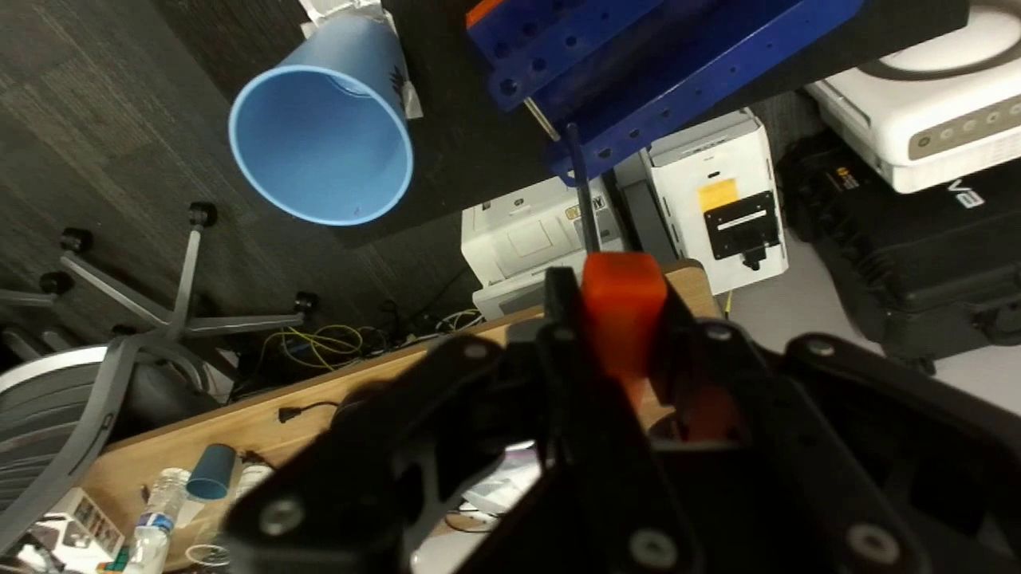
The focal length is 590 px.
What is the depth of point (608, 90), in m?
0.37
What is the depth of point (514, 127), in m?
0.42
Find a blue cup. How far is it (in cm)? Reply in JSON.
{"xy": [321, 142], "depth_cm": 34.3}
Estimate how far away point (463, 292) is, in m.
1.72
